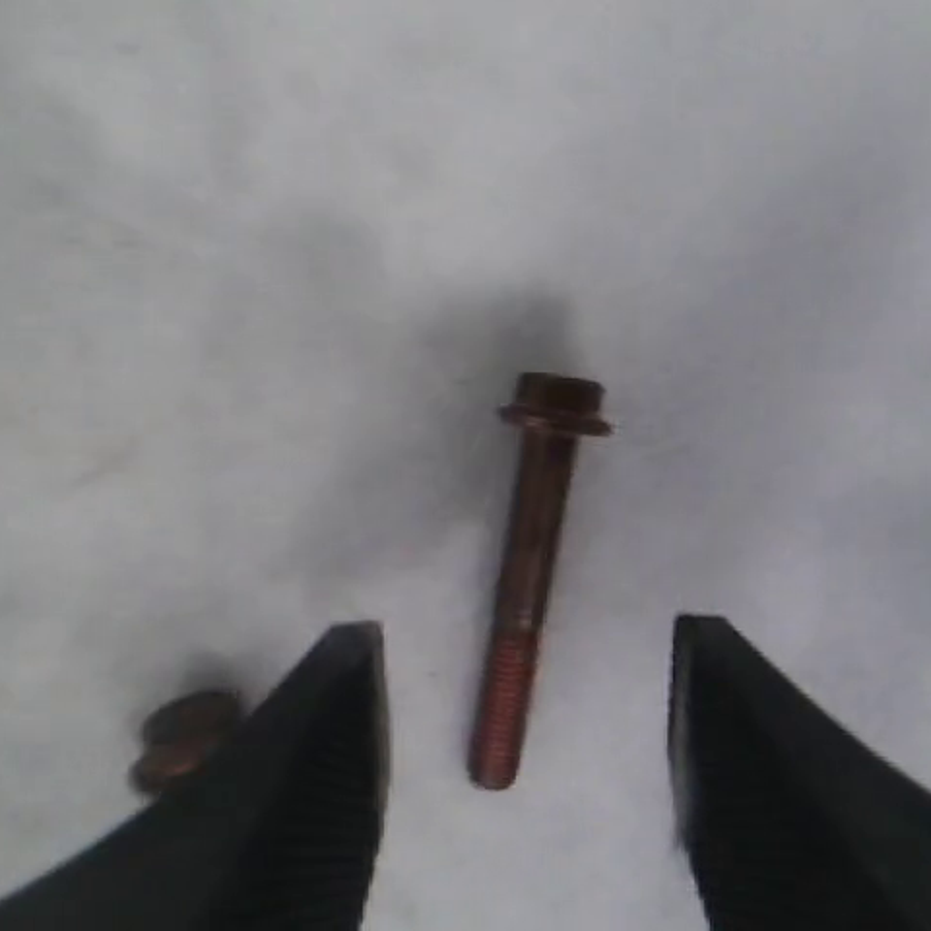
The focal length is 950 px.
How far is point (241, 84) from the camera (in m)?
0.161
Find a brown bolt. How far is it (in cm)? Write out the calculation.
Location: (557, 408)
Edges: (529, 712), (559, 376)
Span in the image = √((559 - 529)² + (712 - 376)²) = 337 px
True span ≈ 6.0 cm
Distance = focal length · true span / span in the image = 950 · 6.0 / 337 = 16.9 cm
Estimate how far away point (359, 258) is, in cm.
16.6
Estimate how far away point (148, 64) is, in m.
0.156
